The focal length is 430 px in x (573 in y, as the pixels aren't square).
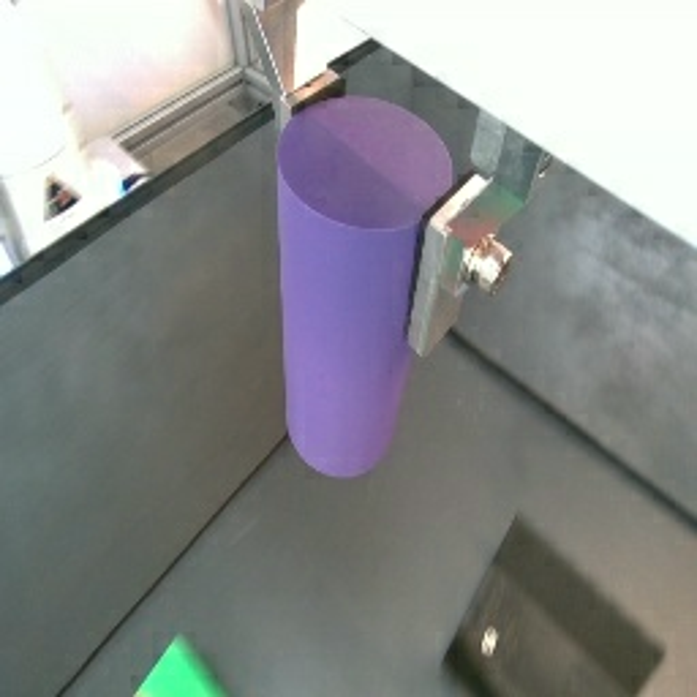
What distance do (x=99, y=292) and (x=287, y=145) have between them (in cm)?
28.1

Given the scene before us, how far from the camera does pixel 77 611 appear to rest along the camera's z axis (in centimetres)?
33.9

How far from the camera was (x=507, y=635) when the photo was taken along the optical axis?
0.343 m

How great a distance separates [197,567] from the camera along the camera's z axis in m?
0.381

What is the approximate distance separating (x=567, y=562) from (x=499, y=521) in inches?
2.60

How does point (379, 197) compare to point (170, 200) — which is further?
point (170, 200)

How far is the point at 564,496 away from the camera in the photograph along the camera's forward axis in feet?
1.332

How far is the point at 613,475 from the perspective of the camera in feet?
1.361

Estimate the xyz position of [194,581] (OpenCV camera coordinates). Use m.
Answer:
(-0.129, 0.153, 0.375)

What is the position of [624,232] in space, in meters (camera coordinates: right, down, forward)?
(0.280, -0.088, 0.416)

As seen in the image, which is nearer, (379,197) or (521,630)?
(379,197)

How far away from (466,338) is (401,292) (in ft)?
1.253

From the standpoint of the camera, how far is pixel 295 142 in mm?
132

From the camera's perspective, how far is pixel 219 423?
1.319 feet

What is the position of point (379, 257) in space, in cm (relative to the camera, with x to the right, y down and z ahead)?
(1.1, -1.9, 11.7)

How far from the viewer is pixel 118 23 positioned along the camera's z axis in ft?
2.459

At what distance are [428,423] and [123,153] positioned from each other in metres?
0.595

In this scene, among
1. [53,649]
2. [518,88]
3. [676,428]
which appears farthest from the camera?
[676,428]

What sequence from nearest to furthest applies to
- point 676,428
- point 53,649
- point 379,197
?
point 379,197 < point 53,649 < point 676,428

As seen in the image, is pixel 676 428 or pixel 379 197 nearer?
pixel 379 197

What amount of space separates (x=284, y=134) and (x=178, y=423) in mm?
297

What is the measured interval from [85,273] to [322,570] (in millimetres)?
273

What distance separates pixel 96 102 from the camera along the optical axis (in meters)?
0.766
